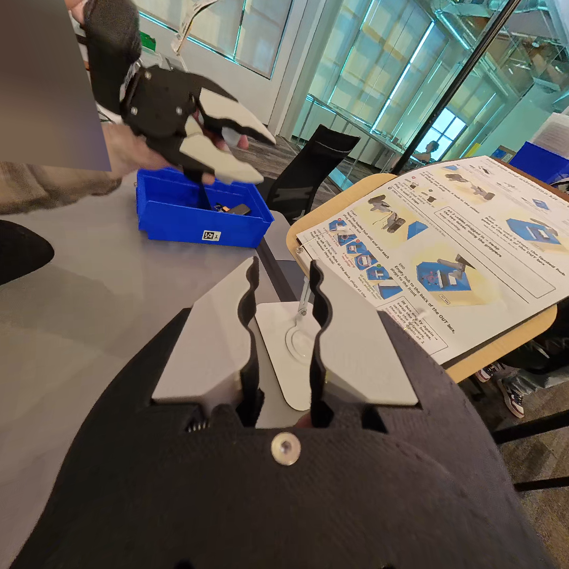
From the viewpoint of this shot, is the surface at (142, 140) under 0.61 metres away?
Yep
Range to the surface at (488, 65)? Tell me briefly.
It's about 4.30 metres away.
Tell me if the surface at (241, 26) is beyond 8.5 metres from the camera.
Nope
